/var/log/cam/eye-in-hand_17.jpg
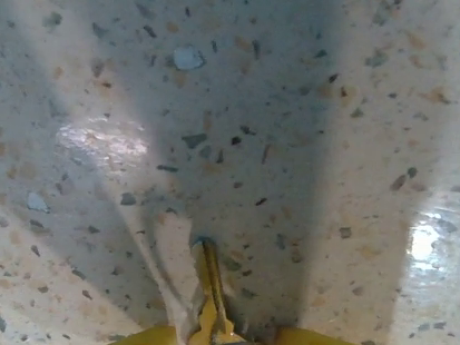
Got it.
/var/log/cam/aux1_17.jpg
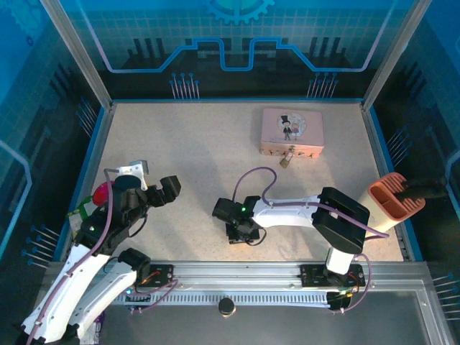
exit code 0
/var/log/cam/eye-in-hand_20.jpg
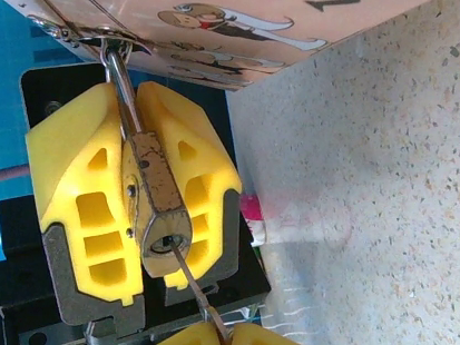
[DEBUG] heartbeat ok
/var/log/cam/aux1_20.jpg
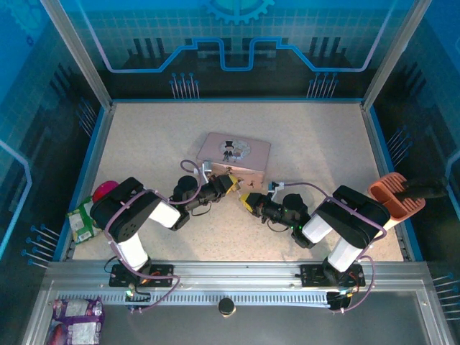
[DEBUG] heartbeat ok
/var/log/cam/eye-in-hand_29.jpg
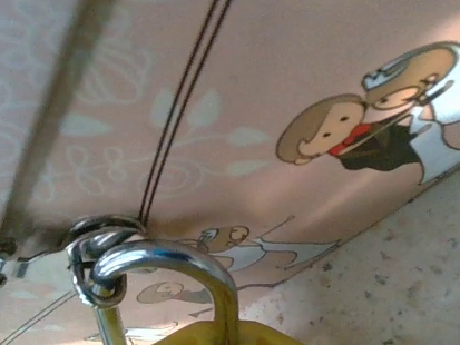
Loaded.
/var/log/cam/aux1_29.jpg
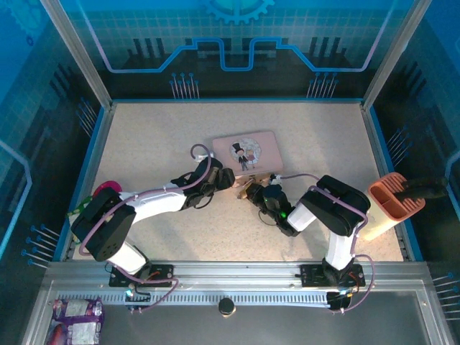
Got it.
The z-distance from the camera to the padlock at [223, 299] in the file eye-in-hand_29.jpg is 7.9 cm.
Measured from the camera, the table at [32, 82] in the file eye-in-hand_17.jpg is 7.4 cm away.
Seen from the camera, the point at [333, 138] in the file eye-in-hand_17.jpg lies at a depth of 7.1 cm.
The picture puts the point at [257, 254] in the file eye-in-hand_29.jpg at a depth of 9.8 cm.
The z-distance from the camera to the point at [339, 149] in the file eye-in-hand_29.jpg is 7.1 cm.
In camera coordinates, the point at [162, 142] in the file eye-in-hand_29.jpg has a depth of 6.3 cm.
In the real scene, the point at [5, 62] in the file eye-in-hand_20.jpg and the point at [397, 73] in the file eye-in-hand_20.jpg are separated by 70.4 cm, point to point.
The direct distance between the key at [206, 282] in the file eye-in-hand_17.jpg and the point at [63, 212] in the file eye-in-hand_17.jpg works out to 3.1 cm.
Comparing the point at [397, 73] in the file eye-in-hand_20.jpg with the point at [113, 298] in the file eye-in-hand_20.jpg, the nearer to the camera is the point at [113, 298] in the file eye-in-hand_20.jpg.
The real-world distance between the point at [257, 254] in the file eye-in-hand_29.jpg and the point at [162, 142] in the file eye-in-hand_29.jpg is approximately 4.4 cm.
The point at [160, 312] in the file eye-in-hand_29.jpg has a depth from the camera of 11.8 cm.
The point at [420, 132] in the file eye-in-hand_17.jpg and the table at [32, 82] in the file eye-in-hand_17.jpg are 6.5 cm apart.
